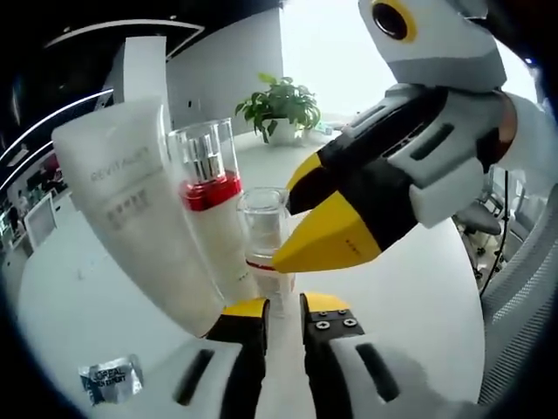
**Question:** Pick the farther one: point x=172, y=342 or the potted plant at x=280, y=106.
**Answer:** potted plant at x=280, y=106

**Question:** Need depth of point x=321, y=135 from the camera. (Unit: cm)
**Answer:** 80.3

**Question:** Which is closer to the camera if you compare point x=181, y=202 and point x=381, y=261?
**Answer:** point x=181, y=202

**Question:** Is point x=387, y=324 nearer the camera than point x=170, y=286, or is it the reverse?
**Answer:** point x=170, y=286

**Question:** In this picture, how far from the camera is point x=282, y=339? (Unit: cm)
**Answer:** 13.3

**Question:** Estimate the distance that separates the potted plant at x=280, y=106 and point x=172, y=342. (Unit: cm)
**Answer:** 80.3

